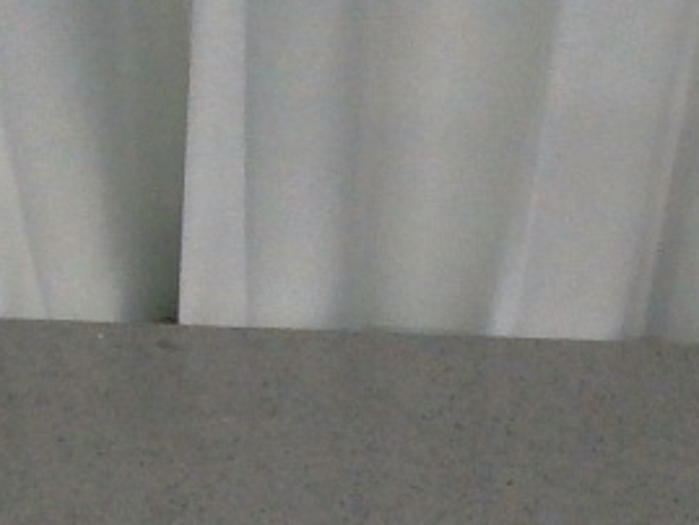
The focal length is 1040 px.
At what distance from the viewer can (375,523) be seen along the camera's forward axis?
19.97 inches

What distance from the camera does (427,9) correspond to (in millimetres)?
590

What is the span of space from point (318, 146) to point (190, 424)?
178mm

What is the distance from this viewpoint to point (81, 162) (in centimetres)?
62.4

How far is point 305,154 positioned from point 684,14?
0.225m

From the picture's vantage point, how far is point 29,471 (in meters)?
0.542

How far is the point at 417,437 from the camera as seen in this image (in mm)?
573

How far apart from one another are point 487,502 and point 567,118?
8.93 inches

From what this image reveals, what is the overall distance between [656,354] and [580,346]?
0.156 ft

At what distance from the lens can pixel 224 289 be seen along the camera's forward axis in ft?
2.202

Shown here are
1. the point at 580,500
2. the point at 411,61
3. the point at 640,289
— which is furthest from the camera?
the point at 640,289

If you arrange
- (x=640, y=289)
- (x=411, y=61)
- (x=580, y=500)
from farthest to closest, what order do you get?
(x=640, y=289) → (x=411, y=61) → (x=580, y=500)

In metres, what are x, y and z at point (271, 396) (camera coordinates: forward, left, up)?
(0.611, 0.046, -0.080)

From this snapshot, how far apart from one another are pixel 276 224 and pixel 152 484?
0.611ft

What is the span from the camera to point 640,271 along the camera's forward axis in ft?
2.154

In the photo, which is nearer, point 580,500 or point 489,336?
point 580,500

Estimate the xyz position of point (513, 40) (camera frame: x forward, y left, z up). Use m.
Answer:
(0.596, -0.092, 0.124)

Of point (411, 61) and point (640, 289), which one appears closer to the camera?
point (411, 61)

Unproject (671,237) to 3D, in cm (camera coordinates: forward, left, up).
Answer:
(65.4, -20.3, 1.5)

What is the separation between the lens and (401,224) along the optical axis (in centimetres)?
65.6

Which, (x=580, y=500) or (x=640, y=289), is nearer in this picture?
(x=580, y=500)

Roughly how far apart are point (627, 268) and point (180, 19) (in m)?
0.310

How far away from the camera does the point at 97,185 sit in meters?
0.634
